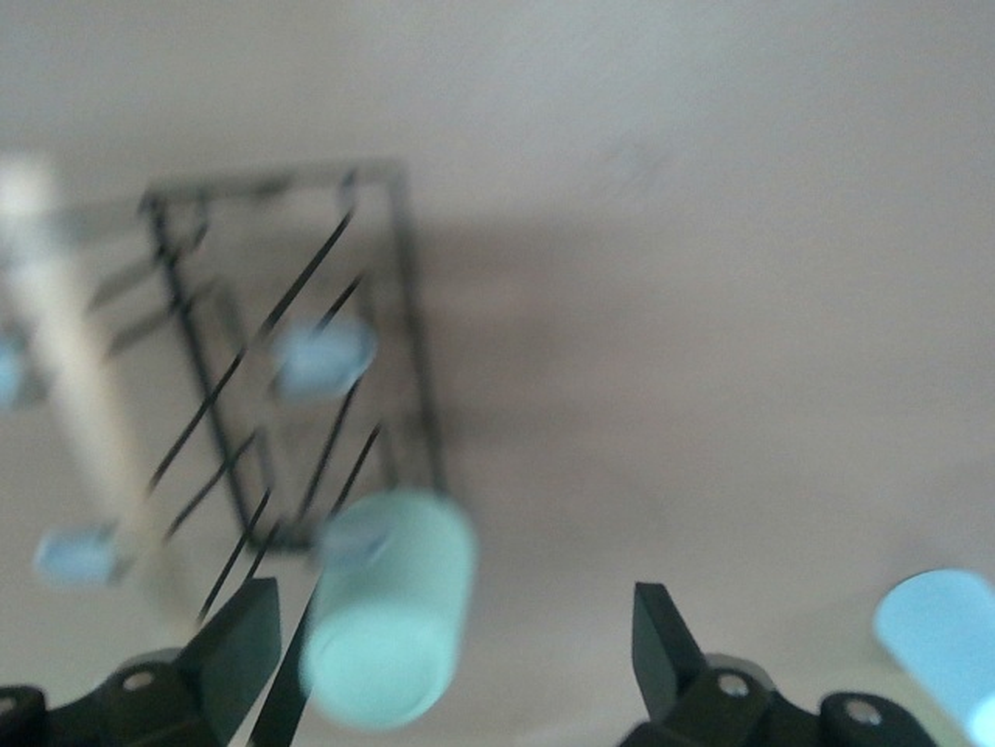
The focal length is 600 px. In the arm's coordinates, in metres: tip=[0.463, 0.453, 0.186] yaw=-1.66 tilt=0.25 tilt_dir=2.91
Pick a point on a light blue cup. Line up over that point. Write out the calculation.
Light blue cup: pixel (939, 632)
Going straight down, the gripper lands at: (490, 362)
Gap right in the image ≈ 0.274 m
Gap up in the image ≈ -0.165 m
Image right, in the arm's axes = (cos(yaw), sin(yaw)) = (cos(-1.66), sin(-1.66)) = (-0.089, -0.996)
Image up, in the arm's axes = (-sin(yaw), cos(yaw)) = (0.996, -0.089)
Move = gap right × image right + gap up × image up = 0.274 × (-0.089, -0.996) + (-0.165) × (0.996, -0.089) = (-0.189, -0.258) m
Target = tip + move = (0.463, 0.453) + (-0.189, -0.258) = (0.274, 0.195) m
Distance to move = √((-0.189)² + (-0.258)²) = 0.320 m
Lined up before moving (within 0.02 m)? 0.320 ≥ 0.02, so no
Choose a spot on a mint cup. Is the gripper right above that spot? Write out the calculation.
Mint cup: pixel (387, 621)
Going straight down, the gripper lands at: (490, 362)
Gap right in the image ≈ -0.033 m
Gap up in the image ≈ -0.049 m
Image right, in the arm's axes = (cos(yaw), sin(yaw)) = (cos(-1.66), sin(-1.66)) = (-0.089, -0.996)
Image up, in the arm's axes = (-sin(yaw), cos(yaw)) = (0.996, -0.089)
Move = gap right × image right + gap up × image up = -0.033 × (-0.089, -0.996) + (-0.049) × (0.996, -0.089) = (-0.046, 0.037) m
Target = tip + move = (0.463, 0.453) + (-0.046, 0.037) = (0.417, 0.490) m
Distance to move = √((-0.046)² + 0.037²) = 0.059 m
Lined up (within 0.02 m)? 0.059 ≥ 0.02, so no
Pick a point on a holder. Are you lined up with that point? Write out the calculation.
Holder: pixel (414, 312)
Going straight down, the gripper lands at: (490, 362)
Gap right in the image ≈ -0.041 m
Gap up in the image ≈ 0.030 m
Image right, in the arm's axes = (cos(yaw), sin(yaw)) = (cos(-1.66), sin(-1.66)) = (-0.089, -0.996)
Image up, in the arm's axes = (-sin(yaw), cos(yaw)) = (0.996, -0.089)
Move = gap right × image right + gap up × image up = -0.041 × (-0.089, -0.996) + 0.030 × (0.996, -0.089) = (0.034, 0.038) m
Target = tip + move = (0.463, 0.453) + (0.034, 0.038) = (0.497, 0.491) m
Distance to move = √(0.034² + 0.038²) = 0.051 m
Lined up (within 0.02 m)? 0.051 ≥ 0.02, so no
